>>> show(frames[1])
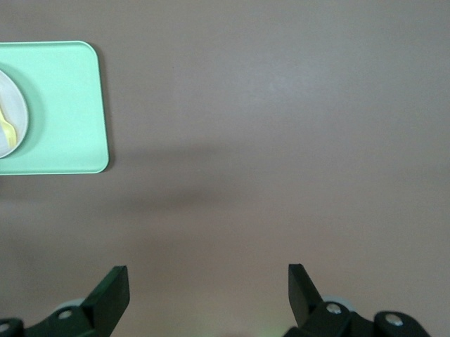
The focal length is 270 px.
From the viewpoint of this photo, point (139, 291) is six hundred forty-five millimetres away.
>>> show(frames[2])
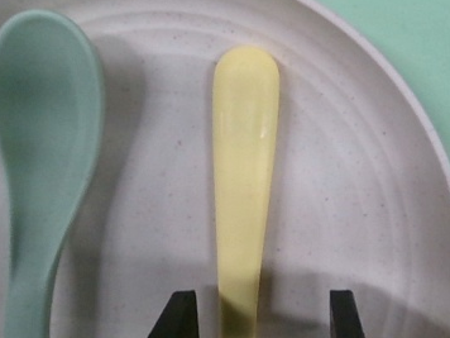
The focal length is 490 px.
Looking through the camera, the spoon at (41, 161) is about one hundred sixty-one millimetres away.
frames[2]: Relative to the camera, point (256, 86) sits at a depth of one hundred fifty-five millimetres.
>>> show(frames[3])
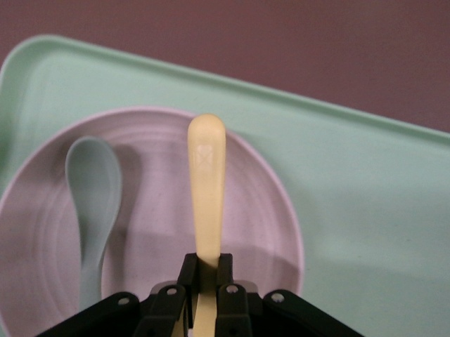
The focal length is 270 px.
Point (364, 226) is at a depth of one hundred ninety-three millimetres.
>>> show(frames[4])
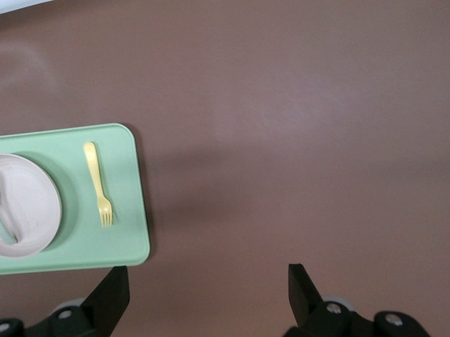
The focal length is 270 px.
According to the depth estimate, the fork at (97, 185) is four hundred ninety-nine millimetres from the camera.
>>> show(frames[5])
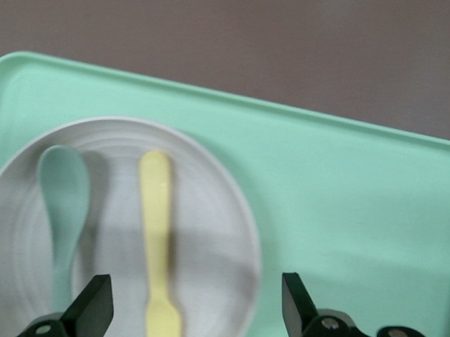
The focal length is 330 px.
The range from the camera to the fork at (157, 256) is two hundred thirty-three millimetres.
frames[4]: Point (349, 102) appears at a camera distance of four hundred fifty-eight millimetres.
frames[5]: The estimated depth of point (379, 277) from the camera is two hundred thirty-seven millimetres.
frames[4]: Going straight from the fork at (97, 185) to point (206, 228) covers two hundred seventeen millimetres.
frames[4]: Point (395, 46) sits four hundred forty-two millimetres from the camera.
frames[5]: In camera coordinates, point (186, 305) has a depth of two hundred thirty-nine millimetres.
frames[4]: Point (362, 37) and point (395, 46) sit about fifty-four millimetres from each other.
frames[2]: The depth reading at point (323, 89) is one hundred fifty-eight millimetres.
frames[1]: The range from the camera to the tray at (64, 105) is five hundred fifty-eight millimetres.
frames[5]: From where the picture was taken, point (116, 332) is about two hundred thirty-eight millimetres away.
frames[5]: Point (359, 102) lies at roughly two hundred forty-one millimetres from the camera.
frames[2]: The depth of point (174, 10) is one hundred sixty-one millimetres.
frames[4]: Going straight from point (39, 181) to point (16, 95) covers one hundred sixty-five millimetres.
